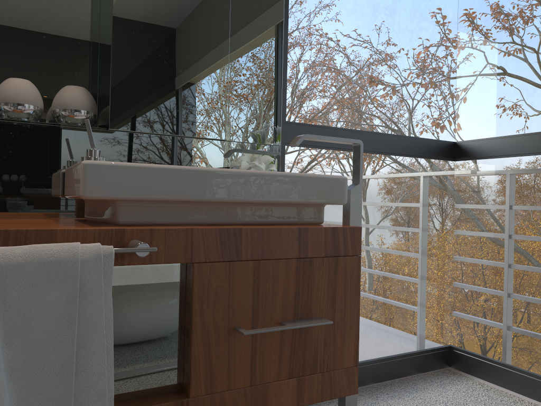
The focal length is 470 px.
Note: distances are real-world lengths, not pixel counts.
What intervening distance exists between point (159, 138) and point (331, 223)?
6.10m

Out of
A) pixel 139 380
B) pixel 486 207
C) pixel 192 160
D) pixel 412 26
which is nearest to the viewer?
pixel 139 380

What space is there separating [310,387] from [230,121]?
0.91 m

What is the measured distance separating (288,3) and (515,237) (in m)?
5.74

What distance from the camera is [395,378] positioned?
2.07 meters

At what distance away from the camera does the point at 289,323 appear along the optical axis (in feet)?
3.96

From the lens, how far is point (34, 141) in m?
1.35

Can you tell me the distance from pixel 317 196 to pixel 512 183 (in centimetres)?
607

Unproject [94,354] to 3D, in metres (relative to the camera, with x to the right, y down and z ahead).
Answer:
(-0.34, 0.30, 0.91)

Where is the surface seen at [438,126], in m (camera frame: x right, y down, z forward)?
(3.92, -1.69, 10.94)

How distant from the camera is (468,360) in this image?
2.16 m

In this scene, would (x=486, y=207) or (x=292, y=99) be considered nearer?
(x=486, y=207)

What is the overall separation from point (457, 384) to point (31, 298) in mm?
1825

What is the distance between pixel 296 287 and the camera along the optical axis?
124cm

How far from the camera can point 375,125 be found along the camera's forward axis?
45.2 feet

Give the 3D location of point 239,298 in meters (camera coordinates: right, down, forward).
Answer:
(-0.08, 0.25, 1.16)

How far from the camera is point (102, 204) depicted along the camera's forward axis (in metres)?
1.26

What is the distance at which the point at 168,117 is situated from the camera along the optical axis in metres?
1.53

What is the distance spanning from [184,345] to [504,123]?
4.17 metres

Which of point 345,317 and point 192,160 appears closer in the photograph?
point 345,317

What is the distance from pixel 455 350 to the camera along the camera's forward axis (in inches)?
87.7

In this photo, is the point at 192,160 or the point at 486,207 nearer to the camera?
the point at 192,160

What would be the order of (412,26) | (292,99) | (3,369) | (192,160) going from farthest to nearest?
(292,99) > (412,26) > (192,160) > (3,369)
